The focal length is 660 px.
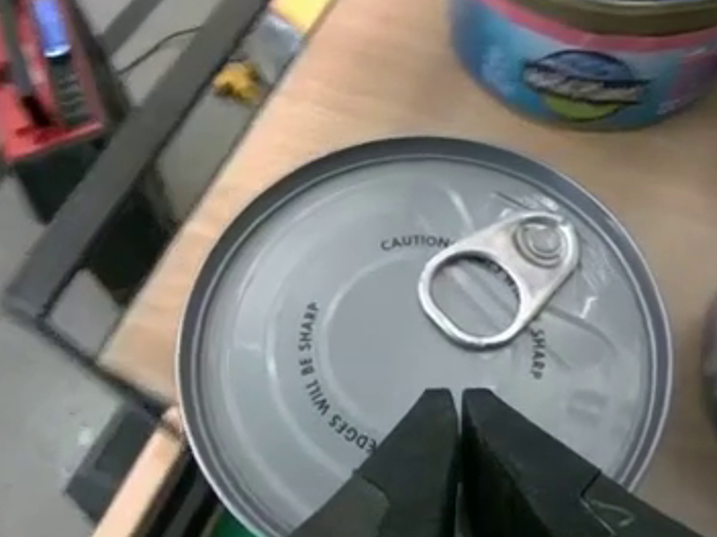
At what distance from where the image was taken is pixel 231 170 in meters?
0.176

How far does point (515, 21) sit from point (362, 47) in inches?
2.15

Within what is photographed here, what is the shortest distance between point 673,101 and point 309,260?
0.104 m

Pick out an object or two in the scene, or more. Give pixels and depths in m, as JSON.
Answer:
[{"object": "corner can", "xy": [423, 346], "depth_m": 0.118}]

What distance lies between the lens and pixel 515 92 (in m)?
0.171

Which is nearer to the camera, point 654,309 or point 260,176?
point 654,309

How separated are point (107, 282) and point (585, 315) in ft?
3.689

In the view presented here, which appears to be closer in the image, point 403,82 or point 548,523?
point 548,523

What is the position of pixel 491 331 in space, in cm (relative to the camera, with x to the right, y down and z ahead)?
(2.4, 1.1, 11.8)

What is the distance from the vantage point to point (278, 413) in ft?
0.374

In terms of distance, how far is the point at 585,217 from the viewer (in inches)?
4.98

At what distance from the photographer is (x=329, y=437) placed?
0.365 feet

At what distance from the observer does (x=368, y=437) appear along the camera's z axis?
4.36 inches

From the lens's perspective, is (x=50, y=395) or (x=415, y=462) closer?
(x=415, y=462)

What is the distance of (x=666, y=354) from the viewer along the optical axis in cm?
11.5

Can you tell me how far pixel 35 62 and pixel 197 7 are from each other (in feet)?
2.326

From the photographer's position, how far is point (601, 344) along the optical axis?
11.7cm

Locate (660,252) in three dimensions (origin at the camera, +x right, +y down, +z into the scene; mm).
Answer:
(72, -4, 153)
